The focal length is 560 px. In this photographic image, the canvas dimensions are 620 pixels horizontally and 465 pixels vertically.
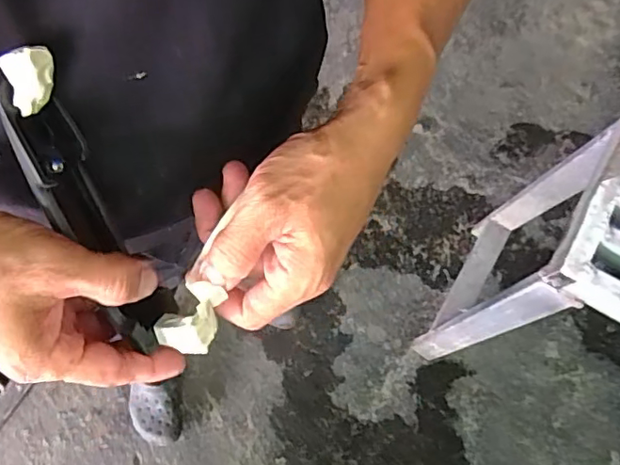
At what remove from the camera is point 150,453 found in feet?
4.09

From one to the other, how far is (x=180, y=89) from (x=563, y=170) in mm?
803

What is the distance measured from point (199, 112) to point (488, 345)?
4.044 feet

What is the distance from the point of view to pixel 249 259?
0.30m

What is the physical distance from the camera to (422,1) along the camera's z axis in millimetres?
328

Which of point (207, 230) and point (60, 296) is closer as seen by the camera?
point (60, 296)

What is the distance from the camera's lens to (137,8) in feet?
0.76

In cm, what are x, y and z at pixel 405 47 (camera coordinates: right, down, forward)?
(5.2, -10.6, 31.8)

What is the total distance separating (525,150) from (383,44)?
137.3 cm

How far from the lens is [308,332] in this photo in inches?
53.54

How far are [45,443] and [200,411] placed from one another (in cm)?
35.3

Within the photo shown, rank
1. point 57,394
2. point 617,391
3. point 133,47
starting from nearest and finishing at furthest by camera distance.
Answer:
point 133,47 < point 57,394 < point 617,391

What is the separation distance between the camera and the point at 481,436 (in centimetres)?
134.2

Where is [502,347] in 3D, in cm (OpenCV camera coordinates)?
(44.2, 26.5, 140.1)

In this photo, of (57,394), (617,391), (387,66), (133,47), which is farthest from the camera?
(617,391)

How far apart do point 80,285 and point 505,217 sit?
3.569 feet

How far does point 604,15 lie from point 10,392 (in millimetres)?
2021

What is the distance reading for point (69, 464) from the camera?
122.3 cm

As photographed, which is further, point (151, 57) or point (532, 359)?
point (532, 359)

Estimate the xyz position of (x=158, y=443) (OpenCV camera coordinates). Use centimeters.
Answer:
(-33.8, 45.9, 122.8)

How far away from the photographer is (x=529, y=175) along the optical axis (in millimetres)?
1581

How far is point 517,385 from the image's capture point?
137.5cm

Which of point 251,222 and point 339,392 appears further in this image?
point 339,392
